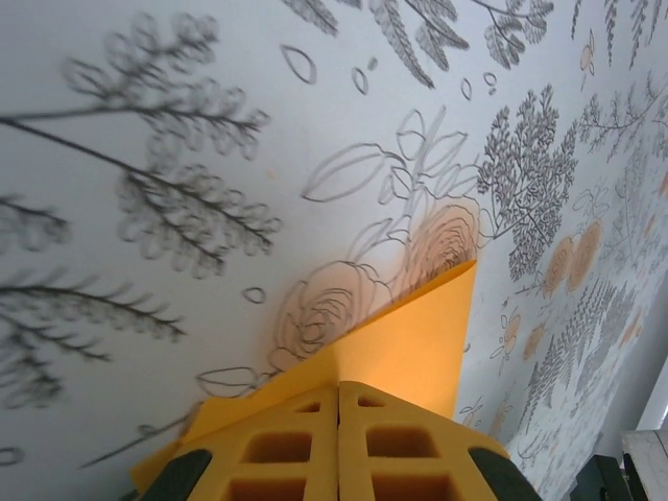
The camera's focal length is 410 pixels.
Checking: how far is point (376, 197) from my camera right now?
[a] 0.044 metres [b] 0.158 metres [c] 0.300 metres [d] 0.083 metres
d
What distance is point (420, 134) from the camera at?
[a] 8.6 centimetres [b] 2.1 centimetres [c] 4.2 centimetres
a
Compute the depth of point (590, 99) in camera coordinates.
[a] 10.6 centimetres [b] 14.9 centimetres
b
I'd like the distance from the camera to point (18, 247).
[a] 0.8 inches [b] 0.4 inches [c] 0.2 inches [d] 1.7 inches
d
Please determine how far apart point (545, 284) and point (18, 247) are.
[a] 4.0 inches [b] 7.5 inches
b
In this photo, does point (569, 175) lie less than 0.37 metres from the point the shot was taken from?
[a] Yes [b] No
a
